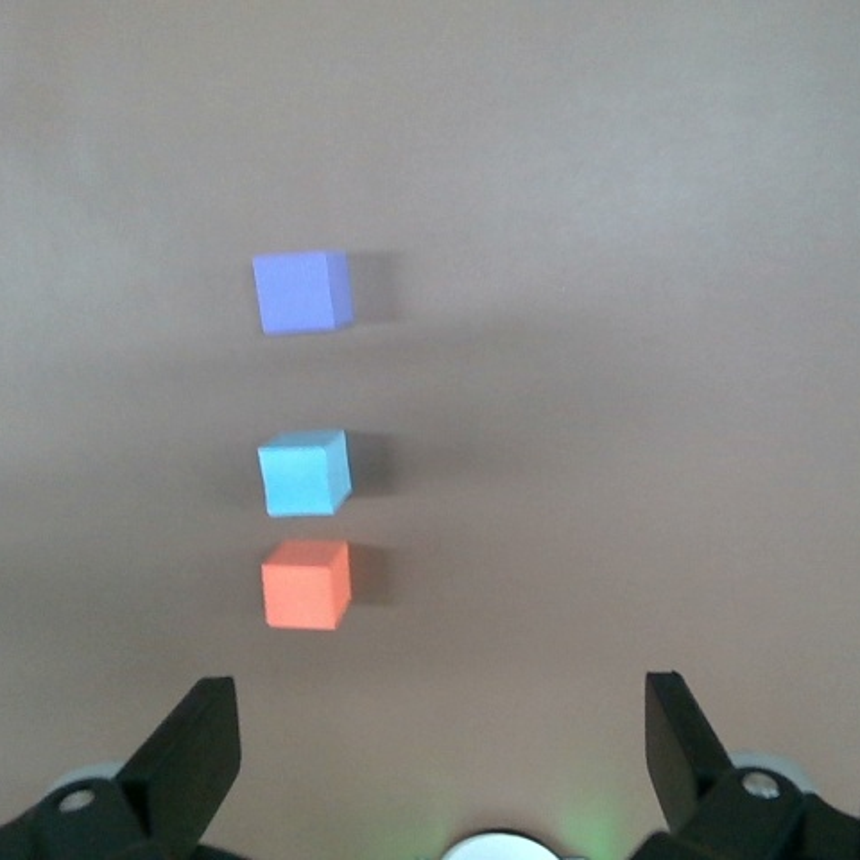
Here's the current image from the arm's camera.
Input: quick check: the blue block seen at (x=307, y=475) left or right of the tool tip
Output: Left
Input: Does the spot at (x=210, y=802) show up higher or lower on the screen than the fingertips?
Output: Lower
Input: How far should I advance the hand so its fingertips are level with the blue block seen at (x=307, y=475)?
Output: 16.5 in
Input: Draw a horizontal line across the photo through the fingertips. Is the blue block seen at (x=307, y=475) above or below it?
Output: Above
